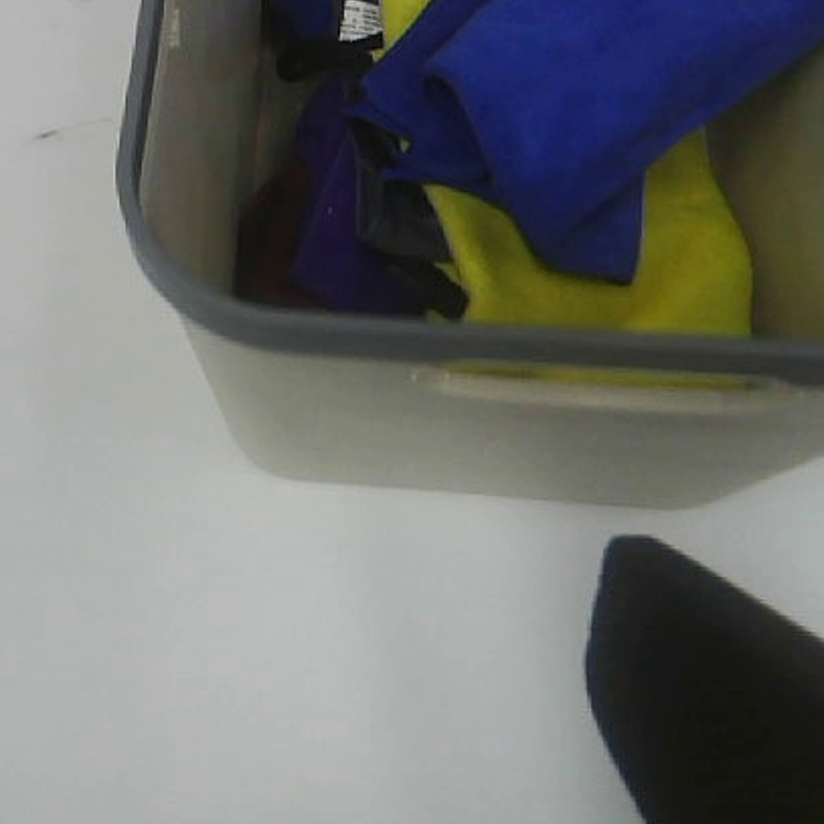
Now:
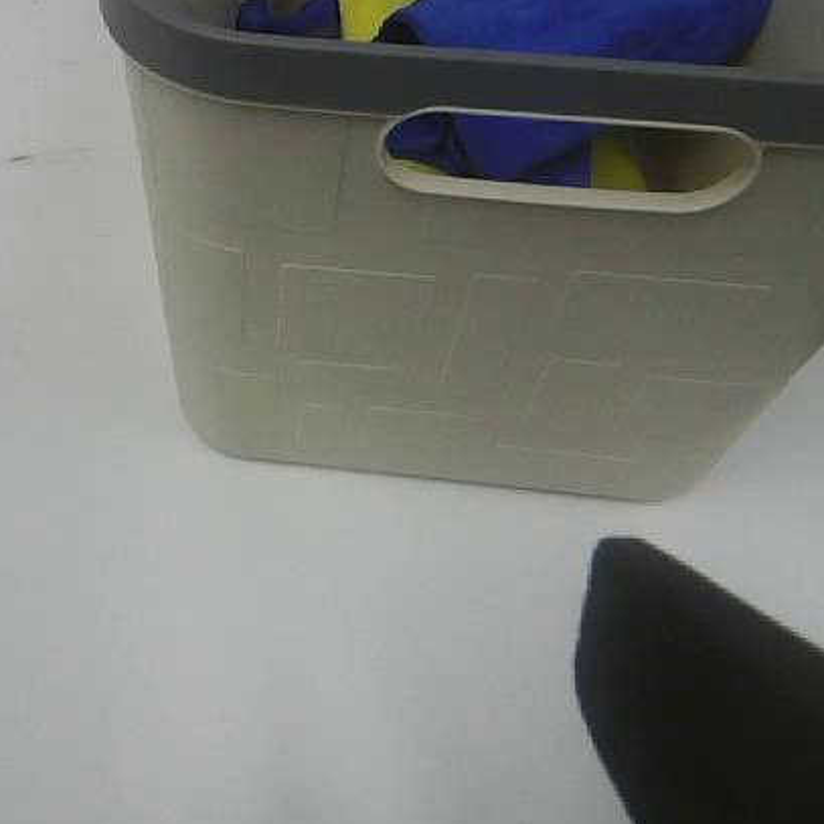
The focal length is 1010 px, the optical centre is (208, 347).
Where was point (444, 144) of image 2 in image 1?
[487, 177]
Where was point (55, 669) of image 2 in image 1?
[133, 699]
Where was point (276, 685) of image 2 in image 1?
[329, 710]
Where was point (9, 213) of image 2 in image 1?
[43, 204]
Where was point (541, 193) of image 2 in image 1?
[577, 393]
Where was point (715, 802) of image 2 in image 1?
on the gripper
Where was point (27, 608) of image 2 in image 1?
[103, 641]
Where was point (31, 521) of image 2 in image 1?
[98, 553]
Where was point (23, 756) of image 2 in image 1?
[113, 781]
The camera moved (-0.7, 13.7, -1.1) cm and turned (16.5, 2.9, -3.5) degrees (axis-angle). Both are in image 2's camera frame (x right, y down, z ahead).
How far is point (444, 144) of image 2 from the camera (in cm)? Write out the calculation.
Same point in image 1: (487, 177)
Lens distortion: small
Without the rotation = (487, 177) rotated by (-16.5, -2.9, 3.5) degrees = (432, 486)
Disparity in y = 486 - 144 = 342 px
Pixels from centre = 486 - 347 = 139 px
Depth = (focal length * move down - pixels from centre * move ahead) / disparity = (1010 * 13.7 - 139 * (-1.1)) / 342 = (13837 - (-152.9)) / 342 = 13989.9 / 342 = 40.9 cm
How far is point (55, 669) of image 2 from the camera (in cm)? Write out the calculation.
Same point in image 1: (133, 699)
Lens distortion: small
Without the rotation = (133, 699) rotated by (-16.5, -2.9, 3.5) degrees = (30, 1068)
Disparity in y = 1068 - 669 = 399 px
Pixels from centre = 1068 - 347 = 721 px
Depth = (focal length * move down - pixels from centre * move ahead) / disparity = (1010 * 13.7 - 721 * (-1.1)) / 399 = (13837 - (-793.1)) / 399 = 14630.1 / 399 = 36.7 cm
